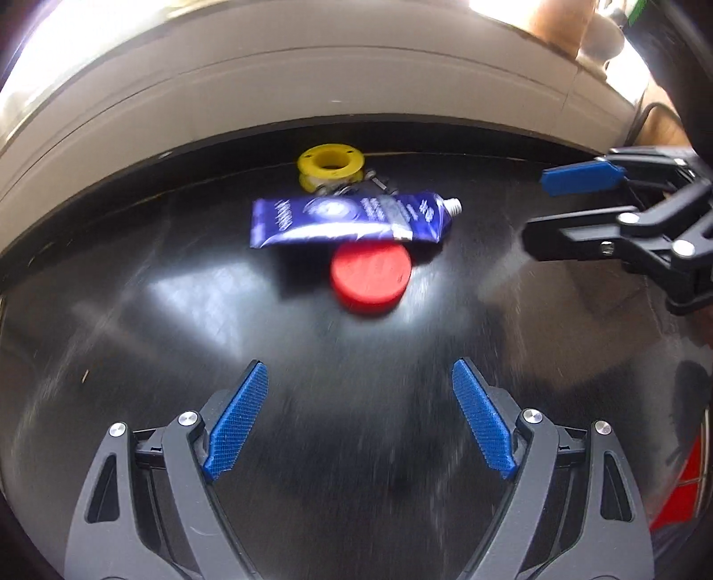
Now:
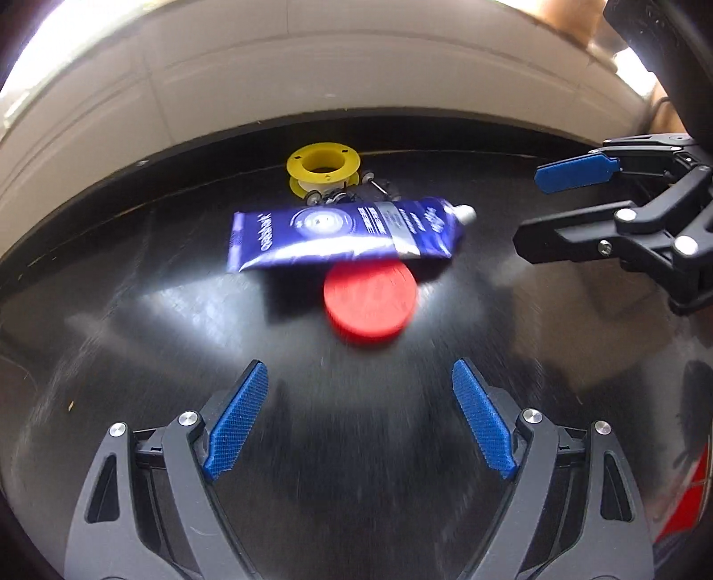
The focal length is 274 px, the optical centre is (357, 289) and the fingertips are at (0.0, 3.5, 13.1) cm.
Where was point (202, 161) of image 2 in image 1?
[220, 156]
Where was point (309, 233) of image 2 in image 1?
[320, 218]
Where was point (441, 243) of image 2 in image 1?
[432, 230]
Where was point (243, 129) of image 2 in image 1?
[261, 128]
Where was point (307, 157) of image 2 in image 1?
[316, 156]
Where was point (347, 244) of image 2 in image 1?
[352, 228]
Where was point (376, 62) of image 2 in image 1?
[380, 73]
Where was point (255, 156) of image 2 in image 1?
[269, 154]
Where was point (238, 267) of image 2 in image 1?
[260, 243]
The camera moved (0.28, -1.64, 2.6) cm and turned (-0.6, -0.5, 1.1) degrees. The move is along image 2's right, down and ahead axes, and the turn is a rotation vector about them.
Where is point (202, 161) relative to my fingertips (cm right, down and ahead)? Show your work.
In image 1: (220, 156)
Lens distortion: too large to triangulate
Depth by eye ≈ 19.5 cm
Right of the camera ≈ -13.8 cm
Down from the camera ≈ -11.4 cm
Offset = (right, down, depth) − fingertips = (-13.8, -11.4, 19.5) − (0.0, 3.5, 13.1) = (-13.8, -14.9, 6.4) cm
Would the fingertips close on that exact spot? no
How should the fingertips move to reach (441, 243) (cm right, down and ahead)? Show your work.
In image 1: (432, 230)
Lens distortion: small
Corrected for the turn = (432, 230) rotated by (0.6, 0.5, -1.1) degrees = (434, 225)
Disparity in y = 225 − 243 = -18 px
Pixels from centre = 225 − 289 = -64 px
Depth = (focal length × move down − pixels from centre × move ahead) ÷ disparity = (274 × (-1.64) − (-64) × 2.6) ÷ (-18) = (-449.36 − (-166.4)) ÷ (-18) = -282.96 ÷ (-18) = 15.7 cm
Right of the camera ≈ 5.0 cm
Down from the camera ≈ -2.8 cm
Offset = (right, down, depth) − fingertips = (5.0, -2.8, 15.7) − (0.0, 3.5, 13.1) = (5.0, -6.3, 2.6) cm
Would the fingertips close on that exact spot? no
